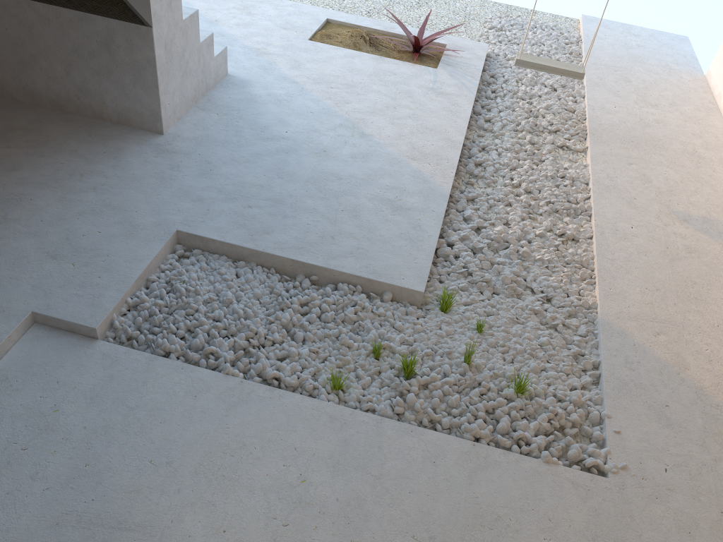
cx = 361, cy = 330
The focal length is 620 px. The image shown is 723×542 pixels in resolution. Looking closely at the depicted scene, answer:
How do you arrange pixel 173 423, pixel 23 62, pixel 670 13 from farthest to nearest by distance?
pixel 670 13 > pixel 23 62 > pixel 173 423

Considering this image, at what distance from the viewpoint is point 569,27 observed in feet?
20.2

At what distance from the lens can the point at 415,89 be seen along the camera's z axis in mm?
4378

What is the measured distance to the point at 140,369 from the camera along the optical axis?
2382mm

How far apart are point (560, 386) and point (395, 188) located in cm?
144

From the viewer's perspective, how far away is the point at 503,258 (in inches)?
126

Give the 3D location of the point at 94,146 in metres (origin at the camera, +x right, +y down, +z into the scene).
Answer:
(-1.43, -0.98, 3.34)

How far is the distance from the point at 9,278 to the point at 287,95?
2.22 metres

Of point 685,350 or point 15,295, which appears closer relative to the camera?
point 15,295

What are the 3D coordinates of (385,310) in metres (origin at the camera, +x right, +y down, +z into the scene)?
(0.11, -0.09, 2.80)

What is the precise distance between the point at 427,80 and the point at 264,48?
1.22 meters

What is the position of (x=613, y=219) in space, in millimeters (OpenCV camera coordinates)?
(1455, -639, 3594)

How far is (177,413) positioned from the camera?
2261mm

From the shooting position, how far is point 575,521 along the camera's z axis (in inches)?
84.5

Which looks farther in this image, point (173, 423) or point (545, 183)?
point (545, 183)

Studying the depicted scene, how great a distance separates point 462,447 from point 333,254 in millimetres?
1128

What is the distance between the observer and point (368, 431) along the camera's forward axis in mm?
2309

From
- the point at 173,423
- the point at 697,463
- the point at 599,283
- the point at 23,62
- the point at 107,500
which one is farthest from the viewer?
the point at 23,62

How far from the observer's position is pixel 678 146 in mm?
4400

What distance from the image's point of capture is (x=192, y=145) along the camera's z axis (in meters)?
3.47

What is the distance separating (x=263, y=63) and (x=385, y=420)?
309 cm

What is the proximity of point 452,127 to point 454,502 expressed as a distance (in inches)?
106

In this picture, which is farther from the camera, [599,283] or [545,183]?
[545,183]
